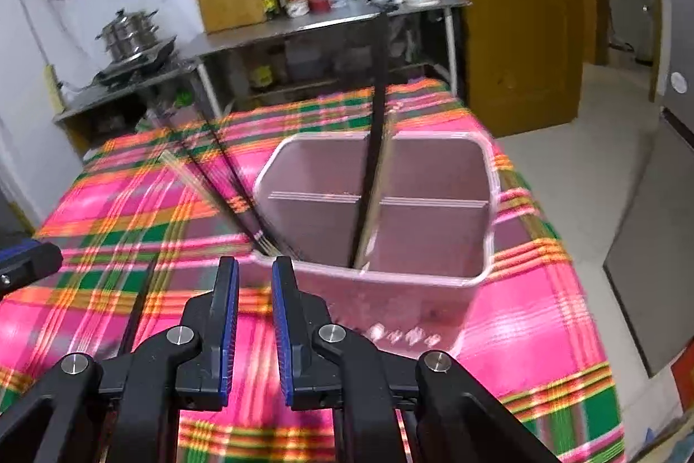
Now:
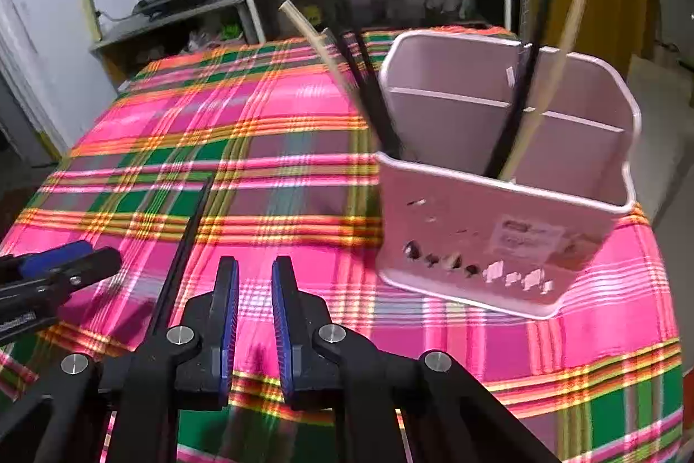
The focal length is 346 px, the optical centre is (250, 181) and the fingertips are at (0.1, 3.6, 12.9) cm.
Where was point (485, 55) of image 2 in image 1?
[358, 151]
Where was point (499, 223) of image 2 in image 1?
[360, 301]
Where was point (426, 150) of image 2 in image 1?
[305, 242]
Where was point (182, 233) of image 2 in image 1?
[132, 307]
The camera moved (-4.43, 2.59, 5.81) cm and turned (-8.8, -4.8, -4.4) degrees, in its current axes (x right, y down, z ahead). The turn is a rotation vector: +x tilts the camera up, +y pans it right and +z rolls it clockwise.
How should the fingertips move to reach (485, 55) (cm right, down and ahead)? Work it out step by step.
In image 1: (358, 151)
Lens distortion: too large to triangulate
Depth by eye ~ 16.5 cm
Right of the camera ~ 14.4 cm
Down from the camera ~ -7.8 cm
Offset = (right, down, depth) - fingertips = (14.4, -7.8, 16.5) - (0.1, 3.6, 12.9) = (14.3, -11.4, 3.6) cm
Between the fingers? no
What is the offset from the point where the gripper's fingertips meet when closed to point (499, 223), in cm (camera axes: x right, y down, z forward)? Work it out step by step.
In image 1: (360, 301)
Lens distortion: too large to triangulate
Depth by eye ~ 13.5 cm
Right of the camera ~ 12.1 cm
Down from the camera ~ 2.0 cm
Offset = (right, down, depth) - fingertips = (12.1, 2.0, 13.5) - (0.1, 3.6, 12.9) = (12.0, -1.6, 0.6) cm
Between the fingers? no
